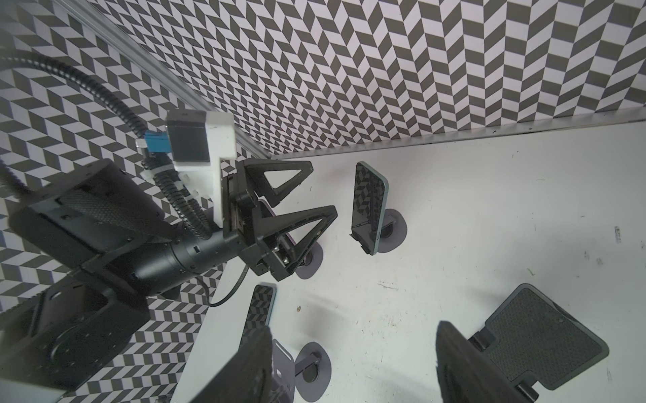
**The surface at <380, 249> and the surface at <81, 296>: distance?**
15.2 in

**How far is the surface at <400, 231> to the surface at <459, 71>?**
10.3 in

**Measure the surface at <520, 276> to the surface at <516, 184>, straight line.**
5.5 in

**Does the surface at <400, 231> appear closer to the camera than the surface at <459, 71> in this picture? Return a boolean.**
False

**ok so the surface at <520, 276> and the surface at <81, 296>, which one is further away from the camera in this shot**
The surface at <520, 276>

